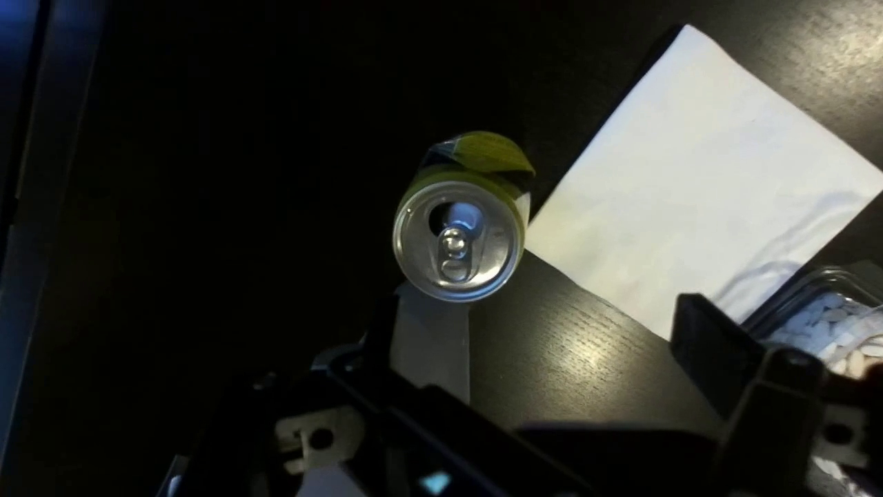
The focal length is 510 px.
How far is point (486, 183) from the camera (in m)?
0.223
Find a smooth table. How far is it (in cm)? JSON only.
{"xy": [586, 359], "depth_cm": 38.8}
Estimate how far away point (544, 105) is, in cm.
32.1
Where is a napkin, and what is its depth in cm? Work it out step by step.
Position in the image: (690, 183)
Opposite edges: (624, 311), (786, 100)
Size in the image = sqrt((786 - 624)^2 + (311 - 100)^2) = 266 px
Actual size ≈ 16.5 cm
Distance = focal length * actual size / size in the image = 510 * 16.5 / 266 = 31.6 cm
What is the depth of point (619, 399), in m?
0.398
